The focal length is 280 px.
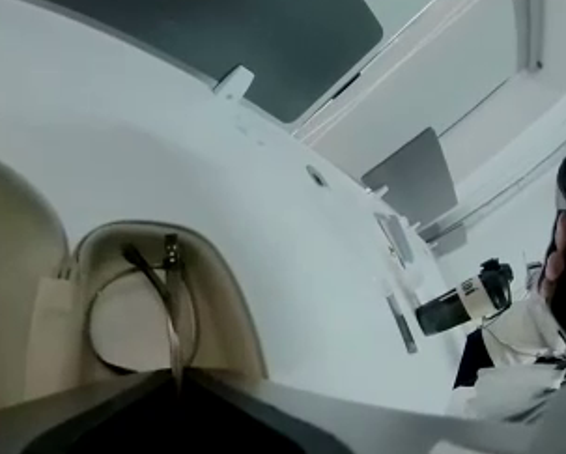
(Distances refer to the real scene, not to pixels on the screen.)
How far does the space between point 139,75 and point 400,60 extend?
0.881m

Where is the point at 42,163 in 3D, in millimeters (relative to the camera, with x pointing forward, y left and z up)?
(122, 136, 41)

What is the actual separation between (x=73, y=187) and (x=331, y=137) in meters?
1.022

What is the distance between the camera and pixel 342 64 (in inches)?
18.36

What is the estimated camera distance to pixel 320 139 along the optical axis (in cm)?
104.9

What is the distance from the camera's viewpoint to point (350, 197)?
0.673 metres

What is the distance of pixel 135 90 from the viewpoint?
244mm

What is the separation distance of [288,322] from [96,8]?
0.401 metres

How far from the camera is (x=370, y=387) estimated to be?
0.302 metres

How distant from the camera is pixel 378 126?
43.23 inches

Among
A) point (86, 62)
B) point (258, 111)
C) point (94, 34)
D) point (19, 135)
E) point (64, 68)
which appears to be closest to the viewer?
point (19, 135)

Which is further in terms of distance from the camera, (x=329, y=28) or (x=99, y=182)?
(x=329, y=28)

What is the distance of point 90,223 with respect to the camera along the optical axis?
13.2 centimetres

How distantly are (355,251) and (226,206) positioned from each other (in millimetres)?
299

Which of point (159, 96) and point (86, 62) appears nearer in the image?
point (86, 62)

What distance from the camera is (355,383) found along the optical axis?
10.99 inches

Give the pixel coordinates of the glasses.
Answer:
[170, 294]

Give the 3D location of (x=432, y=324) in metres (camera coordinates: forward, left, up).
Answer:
(0.596, -0.323, -0.196)
